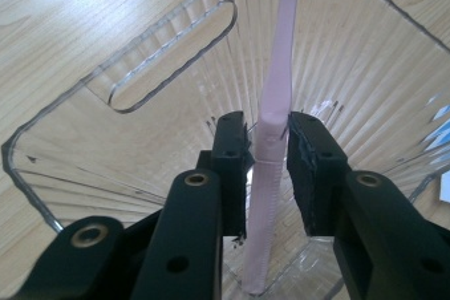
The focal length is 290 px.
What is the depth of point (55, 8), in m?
0.238
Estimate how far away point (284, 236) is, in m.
0.169
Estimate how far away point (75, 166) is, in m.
0.192
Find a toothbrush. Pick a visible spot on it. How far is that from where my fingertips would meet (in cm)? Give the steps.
Where the fingertips would meet: at (274, 145), depth: about 11.2 cm
Toothbrush: at (270, 138), depth: about 9.8 cm
Ahead = object depth - fingertip depth = 9.8 - 11.2 = -1.4 cm
Right of the fingertips: about -0.2 cm
Down from the fingertips: about -0.3 cm
Total distance = sqrt(ahead^2 + right^2 + down^2) = sqrt((-1.4)^2 + (-0.2)^2 + (-0.3)^2) = 1.4 cm
